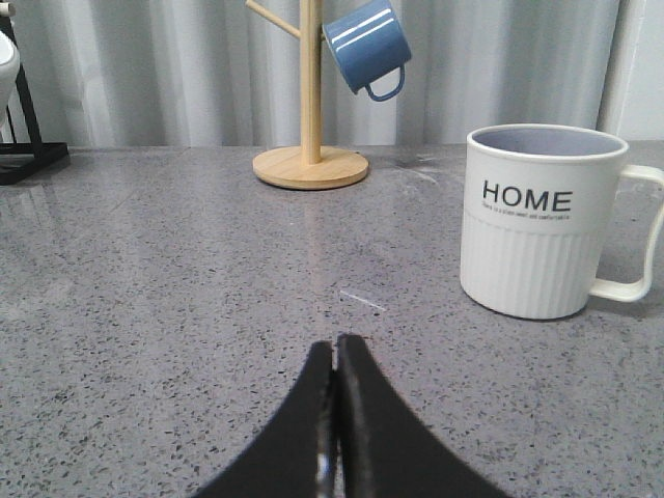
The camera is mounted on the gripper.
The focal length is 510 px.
Which side would I find the cup on relative to my fingers, left or right? Answer: Right
How much further along its pointing direction must the tool tip go to reach the level of the cup? [centimetres] Answer: 15.8 cm
